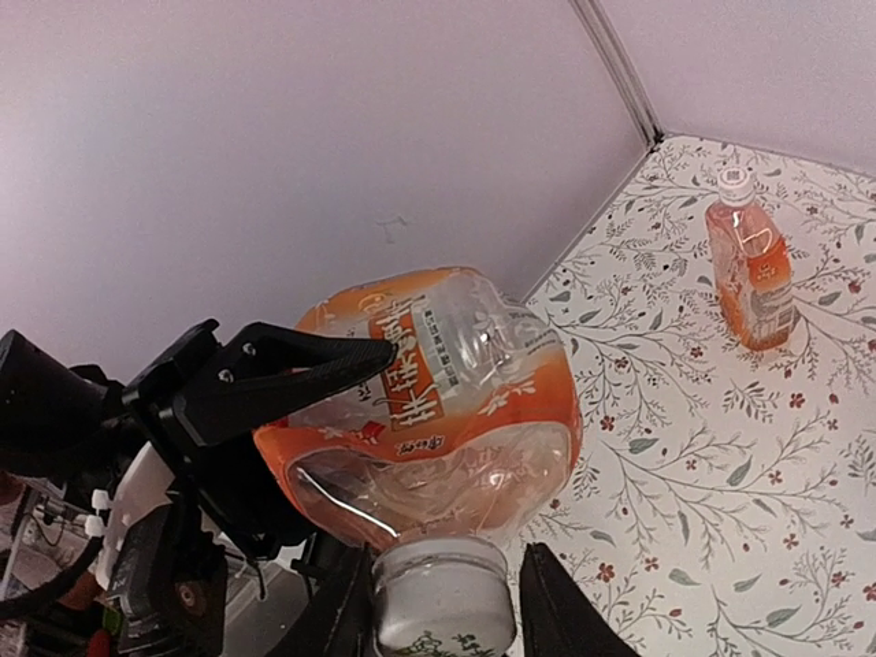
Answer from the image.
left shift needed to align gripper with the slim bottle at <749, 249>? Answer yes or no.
no
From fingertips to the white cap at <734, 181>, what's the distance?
35.5 centimeters
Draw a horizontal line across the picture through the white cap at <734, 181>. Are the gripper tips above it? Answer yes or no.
no
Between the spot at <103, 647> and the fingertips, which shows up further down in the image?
the spot at <103, 647>
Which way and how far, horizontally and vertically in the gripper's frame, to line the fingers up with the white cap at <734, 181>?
right by 23.2 centimeters and up by 6.1 centimeters
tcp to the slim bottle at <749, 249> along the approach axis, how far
25.4 centimeters
